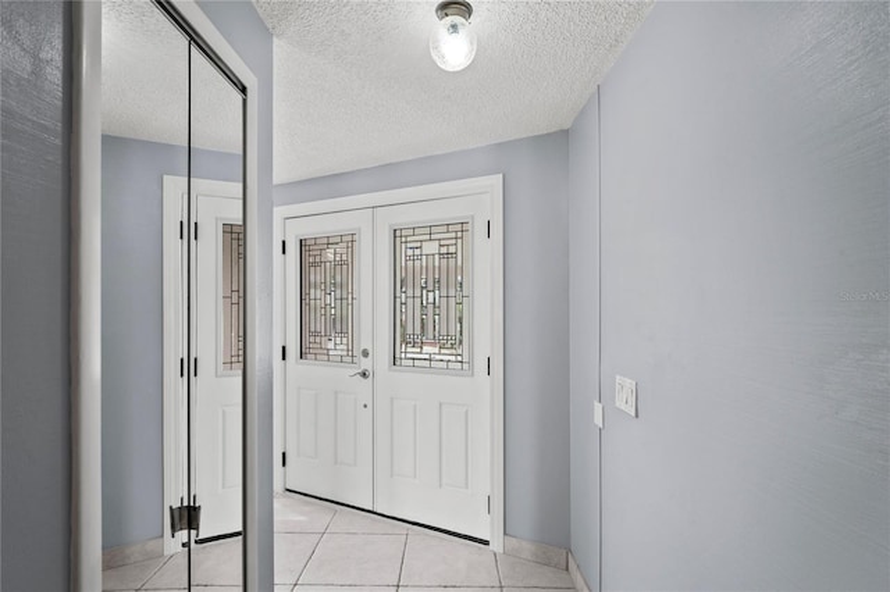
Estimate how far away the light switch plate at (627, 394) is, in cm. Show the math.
Edges: (616, 375), (636, 417)
Real size ~ 17.5 cm
Size in the image = sqrt((636 - 616)**2 + (417 - 375)**2) = 47 px
Focal length ~ 450 px
Depth = focal length * real size / size in the image = 450 * 17.5 / 47 = 167.6 cm
